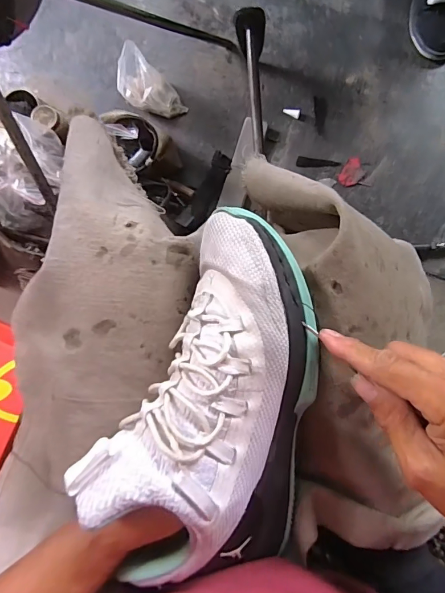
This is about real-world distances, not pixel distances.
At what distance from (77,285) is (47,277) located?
30 millimetres

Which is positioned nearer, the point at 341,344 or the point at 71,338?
the point at 341,344

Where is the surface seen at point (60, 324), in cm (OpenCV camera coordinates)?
(-11.9, 2.0, 31.5)

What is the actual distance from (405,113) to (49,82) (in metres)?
0.670

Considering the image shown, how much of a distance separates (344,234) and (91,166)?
0.207 metres

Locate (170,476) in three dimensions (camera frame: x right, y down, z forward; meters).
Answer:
(-0.029, 0.108, 0.253)

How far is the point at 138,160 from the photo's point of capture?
26.64 inches

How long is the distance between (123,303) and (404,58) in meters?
0.710

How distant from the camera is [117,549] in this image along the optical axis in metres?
0.273

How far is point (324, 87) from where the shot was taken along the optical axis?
697mm

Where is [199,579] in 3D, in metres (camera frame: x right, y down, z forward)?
(-0.014, 0.199, 0.297)

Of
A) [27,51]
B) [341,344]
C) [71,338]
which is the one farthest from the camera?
[27,51]

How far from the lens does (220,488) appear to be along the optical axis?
0.261 m

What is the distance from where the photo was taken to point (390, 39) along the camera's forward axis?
0.669 metres

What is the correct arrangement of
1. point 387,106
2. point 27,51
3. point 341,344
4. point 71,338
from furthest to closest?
point 27,51 > point 387,106 > point 71,338 > point 341,344

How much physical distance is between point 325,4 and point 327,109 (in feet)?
0.658

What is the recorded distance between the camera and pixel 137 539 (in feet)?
0.892

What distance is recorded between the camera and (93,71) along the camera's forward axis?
0.751m

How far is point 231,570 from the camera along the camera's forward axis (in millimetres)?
303

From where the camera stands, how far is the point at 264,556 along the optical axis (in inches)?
12.19

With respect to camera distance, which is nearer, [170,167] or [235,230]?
[235,230]

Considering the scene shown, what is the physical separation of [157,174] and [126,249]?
0.451 metres

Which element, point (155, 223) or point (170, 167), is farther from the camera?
point (170, 167)
